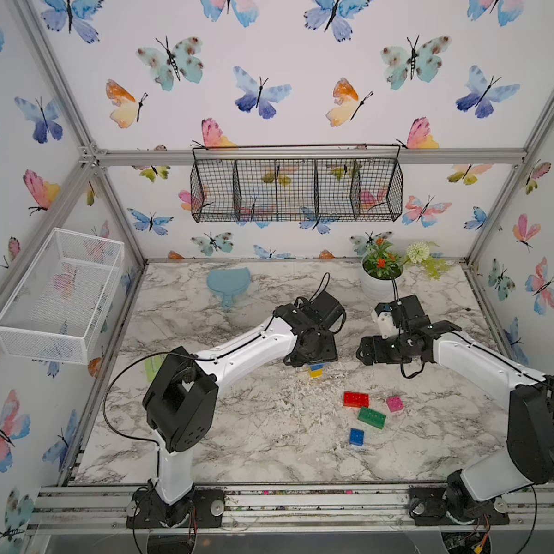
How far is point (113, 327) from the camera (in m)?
1.102
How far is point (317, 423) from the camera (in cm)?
87.4
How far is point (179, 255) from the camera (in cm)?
126.3
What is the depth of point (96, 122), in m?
0.899
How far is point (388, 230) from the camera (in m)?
1.187
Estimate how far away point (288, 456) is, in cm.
82.6
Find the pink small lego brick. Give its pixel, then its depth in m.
(395, 403), 0.886 m
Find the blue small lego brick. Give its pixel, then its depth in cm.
(356, 437), 83.7 cm
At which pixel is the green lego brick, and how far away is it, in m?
(375, 419), 0.864 m
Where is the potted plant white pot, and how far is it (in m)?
(382, 268), 1.016 m
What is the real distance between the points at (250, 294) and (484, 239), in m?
0.809
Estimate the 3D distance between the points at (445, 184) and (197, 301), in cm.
84.8
